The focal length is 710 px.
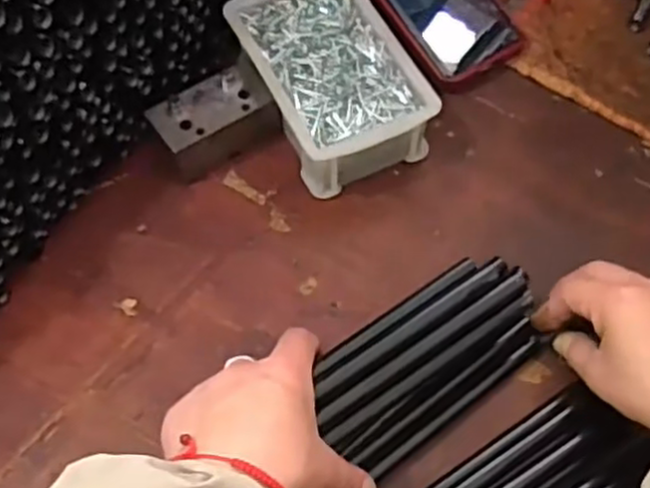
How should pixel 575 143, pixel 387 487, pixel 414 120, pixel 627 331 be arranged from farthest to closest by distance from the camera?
1. pixel 575 143
2. pixel 414 120
3. pixel 387 487
4. pixel 627 331

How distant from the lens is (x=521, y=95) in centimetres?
54.2

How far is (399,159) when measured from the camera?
19.92 inches

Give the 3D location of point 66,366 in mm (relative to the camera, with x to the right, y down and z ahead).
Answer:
(-157, 77, 442)

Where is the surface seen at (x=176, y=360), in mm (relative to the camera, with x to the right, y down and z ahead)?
(-90, 74, 442)

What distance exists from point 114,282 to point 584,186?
0.330 meters

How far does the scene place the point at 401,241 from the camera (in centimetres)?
48.3

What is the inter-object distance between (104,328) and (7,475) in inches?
4.01

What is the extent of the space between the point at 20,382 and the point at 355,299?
212mm

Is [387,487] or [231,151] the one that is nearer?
[387,487]

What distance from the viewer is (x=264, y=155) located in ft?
1.693

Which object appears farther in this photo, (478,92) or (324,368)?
(478,92)

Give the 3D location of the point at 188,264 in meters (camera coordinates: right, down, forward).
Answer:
(-0.087, 0.016, 0.476)

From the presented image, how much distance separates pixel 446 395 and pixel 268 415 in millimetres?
136

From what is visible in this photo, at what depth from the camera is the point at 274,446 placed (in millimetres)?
314

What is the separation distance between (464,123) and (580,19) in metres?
0.136

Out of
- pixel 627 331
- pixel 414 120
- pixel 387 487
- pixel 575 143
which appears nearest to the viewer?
pixel 627 331

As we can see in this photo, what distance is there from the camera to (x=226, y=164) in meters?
0.514

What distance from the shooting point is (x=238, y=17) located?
1.697 feet

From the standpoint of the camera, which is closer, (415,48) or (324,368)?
(324,368)

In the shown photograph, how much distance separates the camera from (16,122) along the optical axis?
0.430 meters

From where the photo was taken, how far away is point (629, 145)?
1.699ft

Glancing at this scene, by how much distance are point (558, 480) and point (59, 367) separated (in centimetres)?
31.0
